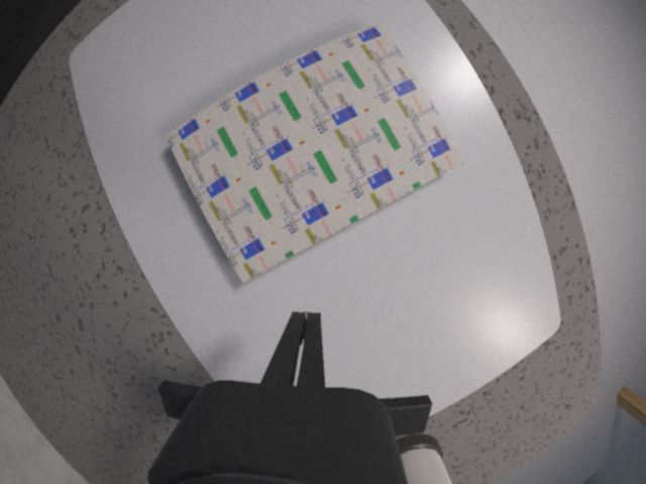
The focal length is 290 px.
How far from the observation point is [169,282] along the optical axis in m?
0.268

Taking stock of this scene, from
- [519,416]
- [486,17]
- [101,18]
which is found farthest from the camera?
[486,17]

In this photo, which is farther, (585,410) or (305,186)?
(585,410)

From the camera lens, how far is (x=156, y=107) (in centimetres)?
24.0

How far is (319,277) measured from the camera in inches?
10.53

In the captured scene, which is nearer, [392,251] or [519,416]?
[392,251]

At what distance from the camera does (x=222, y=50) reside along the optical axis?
0.233m

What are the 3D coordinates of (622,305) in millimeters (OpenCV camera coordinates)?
(2032, 428, 1145)

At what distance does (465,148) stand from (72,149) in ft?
1.486

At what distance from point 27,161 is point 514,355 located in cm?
71.9

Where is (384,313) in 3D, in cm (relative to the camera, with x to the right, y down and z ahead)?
(6.0, 7.0, 27.4)

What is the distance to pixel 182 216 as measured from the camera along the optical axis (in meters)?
0.258

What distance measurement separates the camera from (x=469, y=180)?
0.255 m

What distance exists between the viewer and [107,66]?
0.229m

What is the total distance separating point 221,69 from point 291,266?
209 millimetres

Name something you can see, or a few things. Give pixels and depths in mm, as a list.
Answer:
- book (312, 148): 230 mm

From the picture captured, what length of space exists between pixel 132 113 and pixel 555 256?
0.516m

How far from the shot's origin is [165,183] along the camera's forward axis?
25.3 centimetres
